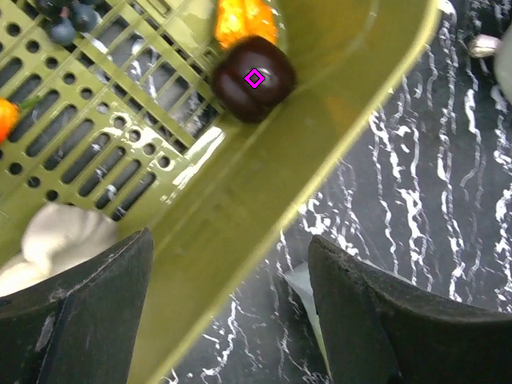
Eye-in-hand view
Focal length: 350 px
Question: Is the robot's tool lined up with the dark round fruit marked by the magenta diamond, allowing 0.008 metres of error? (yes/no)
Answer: no

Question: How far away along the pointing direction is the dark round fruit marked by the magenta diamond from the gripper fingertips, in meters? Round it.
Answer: 0.14 metres

